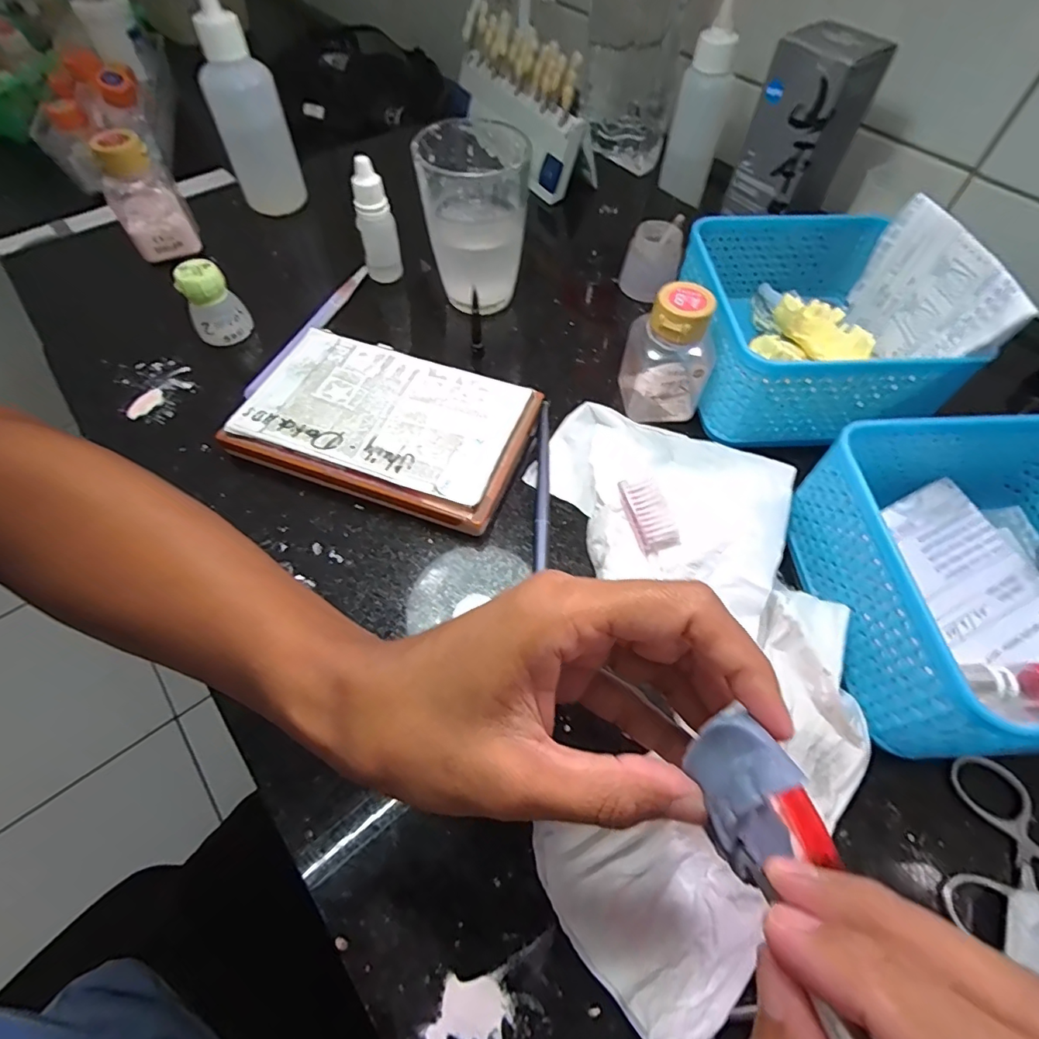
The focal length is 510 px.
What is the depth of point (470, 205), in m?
0.30
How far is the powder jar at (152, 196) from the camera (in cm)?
35.9
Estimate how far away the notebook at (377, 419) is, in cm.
28.8
